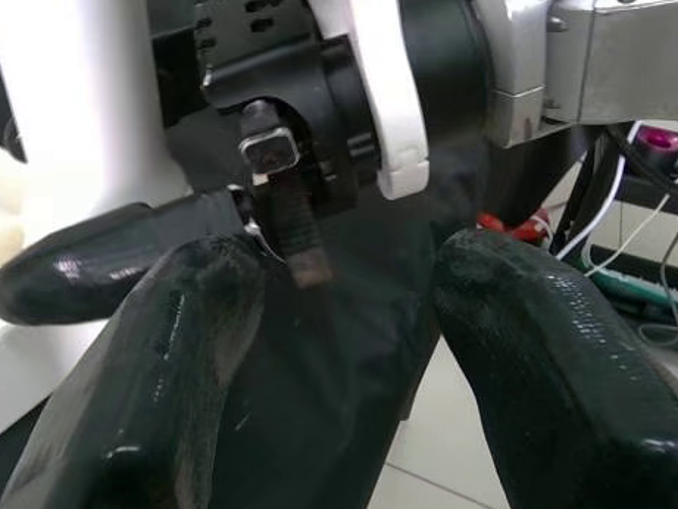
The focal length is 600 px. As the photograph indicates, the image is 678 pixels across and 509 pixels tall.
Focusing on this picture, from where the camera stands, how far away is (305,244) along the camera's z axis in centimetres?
13.6

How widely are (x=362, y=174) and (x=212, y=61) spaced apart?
43 mm

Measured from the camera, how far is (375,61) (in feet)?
0.43

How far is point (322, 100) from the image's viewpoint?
0.432ft

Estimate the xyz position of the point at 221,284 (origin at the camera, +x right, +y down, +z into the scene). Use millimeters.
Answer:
(-16, 4, 81)

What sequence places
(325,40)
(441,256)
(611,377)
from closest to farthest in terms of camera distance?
1. (611,377)
2. (441,256)
3. (325,40)

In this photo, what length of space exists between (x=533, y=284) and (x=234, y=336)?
0.139ft

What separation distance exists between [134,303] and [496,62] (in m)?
0.11

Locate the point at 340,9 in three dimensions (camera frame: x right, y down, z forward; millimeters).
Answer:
(1, -54, 129)

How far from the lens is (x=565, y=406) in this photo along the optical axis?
0.212 ft

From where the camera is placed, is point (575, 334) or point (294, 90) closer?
point (575, 334)

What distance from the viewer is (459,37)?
0.14 m

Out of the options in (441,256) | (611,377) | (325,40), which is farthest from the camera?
(325,40)

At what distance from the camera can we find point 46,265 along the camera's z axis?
128mm

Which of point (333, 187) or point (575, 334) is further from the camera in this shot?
point (333, 187)

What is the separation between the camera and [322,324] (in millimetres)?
228

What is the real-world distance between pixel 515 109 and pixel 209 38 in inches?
2.99

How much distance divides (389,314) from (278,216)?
0.11 metres

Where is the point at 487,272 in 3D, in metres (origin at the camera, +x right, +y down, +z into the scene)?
(0.020, 0.002, 0.084)

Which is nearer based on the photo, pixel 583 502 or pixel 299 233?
pixel 583 502

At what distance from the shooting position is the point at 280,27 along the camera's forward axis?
0.437ft

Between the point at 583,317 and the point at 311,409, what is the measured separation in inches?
5.61

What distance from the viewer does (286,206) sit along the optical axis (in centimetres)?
13.3
